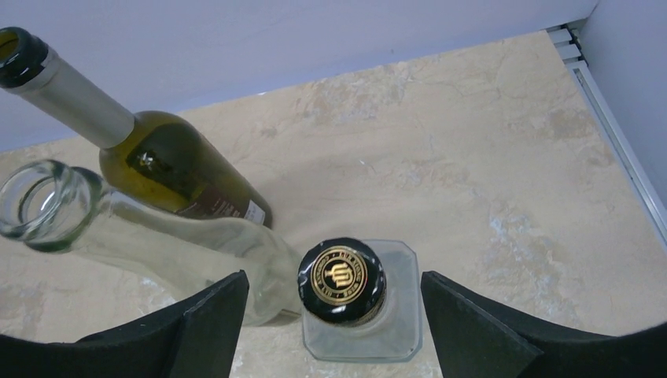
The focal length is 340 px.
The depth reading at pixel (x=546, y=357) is 2.4in.
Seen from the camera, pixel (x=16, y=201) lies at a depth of 4.4in.
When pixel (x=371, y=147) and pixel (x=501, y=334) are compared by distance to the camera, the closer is pixel (x=501, y=334).
